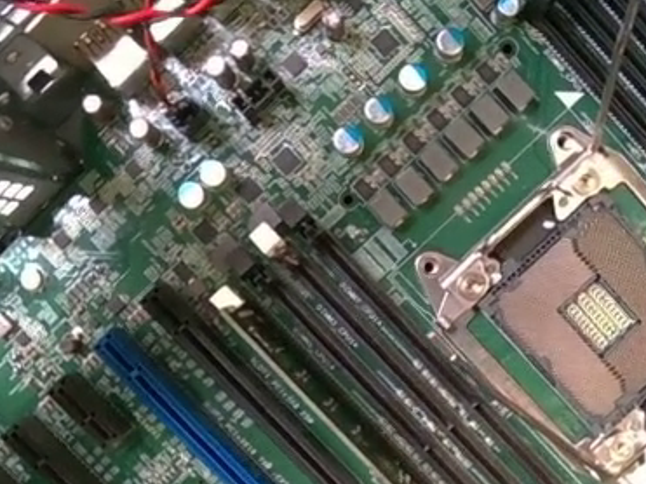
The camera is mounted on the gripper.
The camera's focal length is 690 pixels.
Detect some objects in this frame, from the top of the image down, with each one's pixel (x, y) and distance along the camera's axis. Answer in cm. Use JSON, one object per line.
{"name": "cylindrical capacitor", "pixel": [333, 23], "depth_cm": 19.5}
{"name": "cylindrical capacitor", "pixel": [450, 42], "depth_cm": 19.9}
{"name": "cylindrical capacitor", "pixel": [218, 68], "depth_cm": 19.7}
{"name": "cylindrical capacitor", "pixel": [380, 112], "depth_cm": 20.1}
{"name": "cylindrical capacitor", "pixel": [347, 140], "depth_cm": 20.2}
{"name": "black RAM slot", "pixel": [74, 394], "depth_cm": 20.8}

